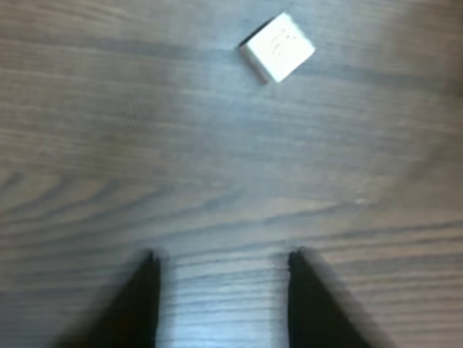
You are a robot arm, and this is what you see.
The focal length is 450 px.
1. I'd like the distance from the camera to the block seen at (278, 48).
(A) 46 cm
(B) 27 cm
B
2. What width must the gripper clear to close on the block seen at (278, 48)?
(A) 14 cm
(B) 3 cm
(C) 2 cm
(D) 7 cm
B
